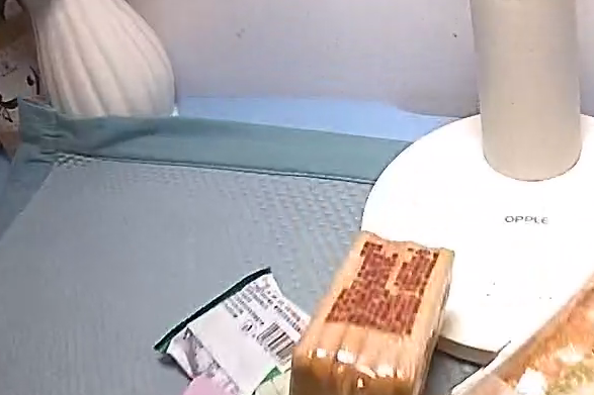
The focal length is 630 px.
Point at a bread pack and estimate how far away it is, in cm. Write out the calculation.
Pixel: (366, 374)
Opposite edges: (301, 338), (427, 372)
Apparent size = √((427 - 301)² + (372 - 338)²) = 131 px
True size ≈ 3.7 cm
Depth = focal length · true size / apparent size = 630 · 3.7 / 131 = 17.8 cm
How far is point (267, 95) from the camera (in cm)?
43.0
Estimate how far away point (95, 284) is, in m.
0.328
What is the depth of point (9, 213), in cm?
38.7
